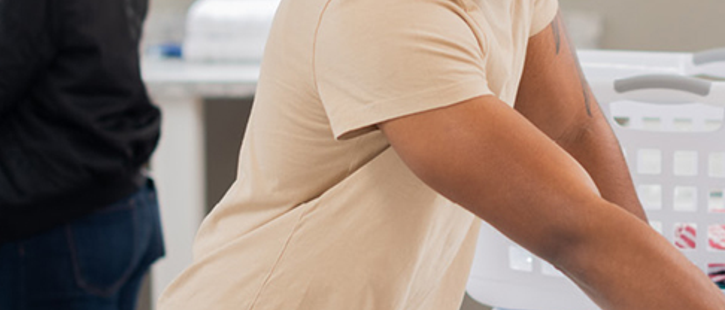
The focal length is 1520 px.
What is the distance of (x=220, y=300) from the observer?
1453 mm

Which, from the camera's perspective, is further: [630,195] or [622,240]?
[630,195]

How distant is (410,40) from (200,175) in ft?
7.86

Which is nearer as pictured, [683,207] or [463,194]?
[463,194]

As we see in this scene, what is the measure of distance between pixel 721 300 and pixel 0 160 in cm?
170

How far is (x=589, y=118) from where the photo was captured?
1.61 metres

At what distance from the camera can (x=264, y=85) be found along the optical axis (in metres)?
1.37

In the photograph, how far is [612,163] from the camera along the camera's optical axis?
1.60 meters

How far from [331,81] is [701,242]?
0.72 meters

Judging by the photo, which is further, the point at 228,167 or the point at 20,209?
the point at 228,167

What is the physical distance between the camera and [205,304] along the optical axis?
147 centimetres

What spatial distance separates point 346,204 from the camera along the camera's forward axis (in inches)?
53.4

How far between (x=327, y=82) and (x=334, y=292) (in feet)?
0.78

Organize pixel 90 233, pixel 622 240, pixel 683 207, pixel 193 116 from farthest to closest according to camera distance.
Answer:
pixel 193 116 > pixel 90 233 > pixel 683 207 > pixel 622 240

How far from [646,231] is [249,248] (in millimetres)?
396

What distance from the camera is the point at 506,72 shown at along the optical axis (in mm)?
1400

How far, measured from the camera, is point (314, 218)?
138cm

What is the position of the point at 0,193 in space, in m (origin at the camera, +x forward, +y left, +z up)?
(2.66, 0.62, -0.06)

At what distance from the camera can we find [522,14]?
4.83ft

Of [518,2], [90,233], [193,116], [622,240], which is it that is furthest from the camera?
[193,116]

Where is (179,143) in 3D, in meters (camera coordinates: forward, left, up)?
(3.50, 0.42, 0.03)

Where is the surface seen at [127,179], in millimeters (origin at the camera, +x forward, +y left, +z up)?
(2706, 412, -43)

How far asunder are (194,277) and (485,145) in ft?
1.44
